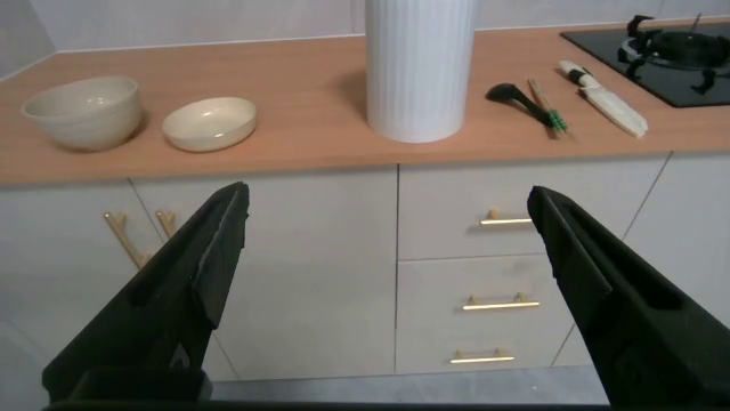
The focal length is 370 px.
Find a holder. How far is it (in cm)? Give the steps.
Pixel: (419, 66)
Edge pixels: (366, 71), (469, 71)
Apparent size = 469 - 366 = 103 px
Actual size ≈ 11.9 cm
Depth = focal length * actual size / apparent size = 370 * 11.9 / 103 = 42.7 cm
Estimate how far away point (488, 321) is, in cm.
70.2
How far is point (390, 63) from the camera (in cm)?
40.8
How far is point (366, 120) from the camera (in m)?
0.499
